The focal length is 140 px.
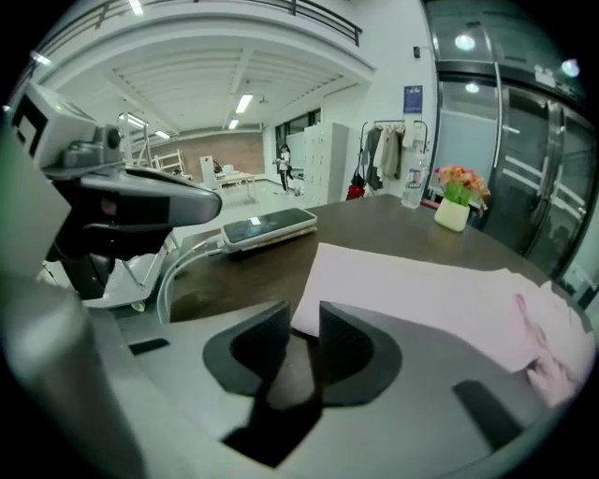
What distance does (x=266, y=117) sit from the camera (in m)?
4.71

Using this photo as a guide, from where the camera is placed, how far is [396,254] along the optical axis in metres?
0.21

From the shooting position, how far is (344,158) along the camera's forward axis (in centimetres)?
264.8

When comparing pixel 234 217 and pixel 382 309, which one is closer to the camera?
pixel 382 309

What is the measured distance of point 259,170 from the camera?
6659mm

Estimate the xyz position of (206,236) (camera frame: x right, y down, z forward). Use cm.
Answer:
(-19.5, 0.4, 25.7)

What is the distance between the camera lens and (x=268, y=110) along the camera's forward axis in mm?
3930

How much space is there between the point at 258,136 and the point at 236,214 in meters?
5.02

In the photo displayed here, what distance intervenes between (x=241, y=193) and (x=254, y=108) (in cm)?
293.8

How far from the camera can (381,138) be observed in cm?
150.7

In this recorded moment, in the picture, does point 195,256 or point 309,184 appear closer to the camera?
point 195,256

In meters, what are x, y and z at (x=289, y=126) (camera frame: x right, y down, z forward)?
(-0.443, -4.039, 4.539)

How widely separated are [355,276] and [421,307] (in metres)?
0.09

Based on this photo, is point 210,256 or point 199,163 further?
point 199,163

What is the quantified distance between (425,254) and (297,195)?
4.24 metres

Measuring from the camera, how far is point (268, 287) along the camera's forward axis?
161mm

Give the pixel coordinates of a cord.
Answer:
(173, 271)

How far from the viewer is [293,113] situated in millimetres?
3836
